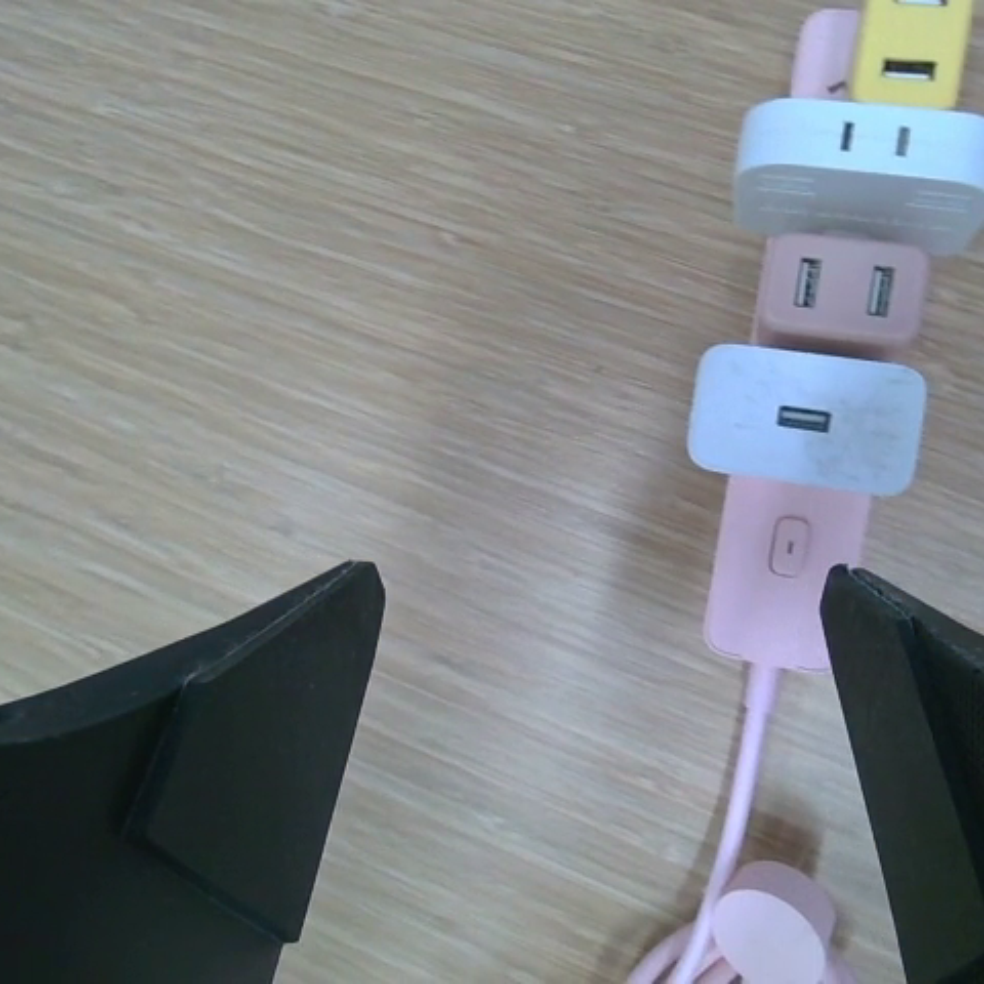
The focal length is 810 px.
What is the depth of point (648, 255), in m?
0.279
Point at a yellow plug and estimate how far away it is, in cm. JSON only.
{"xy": [913, 42], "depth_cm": 19.4}
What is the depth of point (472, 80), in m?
0.288
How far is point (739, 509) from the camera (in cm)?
25.0
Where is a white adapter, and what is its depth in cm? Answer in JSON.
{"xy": [909, 175], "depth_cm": 18.4}
